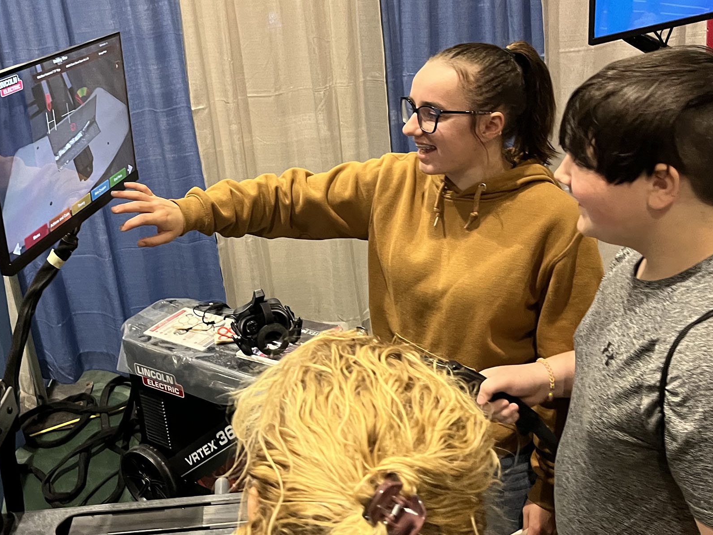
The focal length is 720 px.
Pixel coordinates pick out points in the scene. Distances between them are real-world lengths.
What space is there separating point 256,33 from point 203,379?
50.8 inches

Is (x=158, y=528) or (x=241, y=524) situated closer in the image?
(x=241, y=524)

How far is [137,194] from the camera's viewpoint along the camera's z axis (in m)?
1.40

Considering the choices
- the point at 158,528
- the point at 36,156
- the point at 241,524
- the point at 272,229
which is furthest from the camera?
the point at 272,229

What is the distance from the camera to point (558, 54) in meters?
2.47

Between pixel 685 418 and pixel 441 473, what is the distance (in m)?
0.30

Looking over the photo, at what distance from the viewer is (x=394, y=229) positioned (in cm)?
141

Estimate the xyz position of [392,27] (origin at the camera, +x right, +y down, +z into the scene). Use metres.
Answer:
(0.13, -0.85, 2.57)

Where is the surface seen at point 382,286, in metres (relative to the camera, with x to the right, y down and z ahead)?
(0.05, 0.04, 1.46)

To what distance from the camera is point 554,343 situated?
127 cm

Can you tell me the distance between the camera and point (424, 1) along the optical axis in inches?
96.7

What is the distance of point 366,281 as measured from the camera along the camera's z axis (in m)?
2.94

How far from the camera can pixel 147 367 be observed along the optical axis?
207 centimetres

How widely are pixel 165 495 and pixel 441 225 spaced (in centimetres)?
110

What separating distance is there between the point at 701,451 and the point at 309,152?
217 cm

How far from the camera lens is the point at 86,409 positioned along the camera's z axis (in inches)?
105

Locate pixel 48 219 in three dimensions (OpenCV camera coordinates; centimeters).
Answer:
(-59, -9, 137)

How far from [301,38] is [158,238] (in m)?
1.42

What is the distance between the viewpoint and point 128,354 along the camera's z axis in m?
2.11

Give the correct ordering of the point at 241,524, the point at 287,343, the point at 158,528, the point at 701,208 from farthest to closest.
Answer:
the point at 287,343 > the point at 158,528 > the point at 701,208 > the point at 241,524

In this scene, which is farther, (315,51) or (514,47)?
(315,51)

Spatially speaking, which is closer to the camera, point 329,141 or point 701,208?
point 701,208

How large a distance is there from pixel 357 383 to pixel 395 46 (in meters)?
2.15
